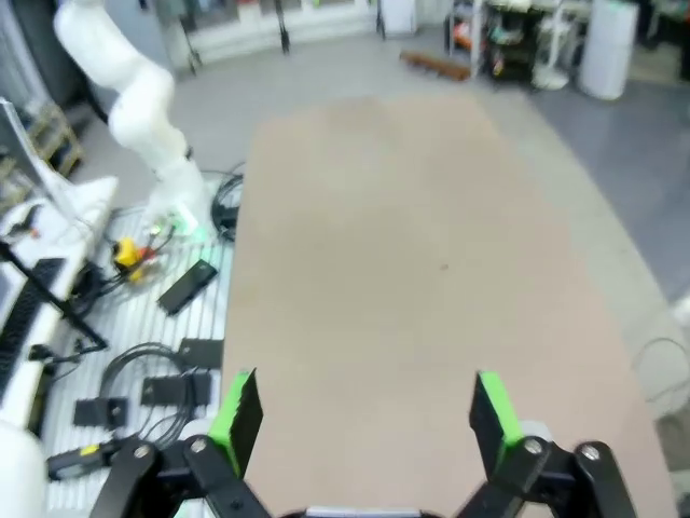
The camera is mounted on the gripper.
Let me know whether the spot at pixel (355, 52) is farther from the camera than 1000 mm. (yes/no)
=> yes
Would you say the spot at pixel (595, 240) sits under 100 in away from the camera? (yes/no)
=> yes
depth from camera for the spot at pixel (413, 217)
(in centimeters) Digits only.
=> 68.4
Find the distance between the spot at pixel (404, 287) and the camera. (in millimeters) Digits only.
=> 595
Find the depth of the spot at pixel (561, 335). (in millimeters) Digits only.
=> 507
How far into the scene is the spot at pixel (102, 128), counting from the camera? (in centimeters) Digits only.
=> 321.6
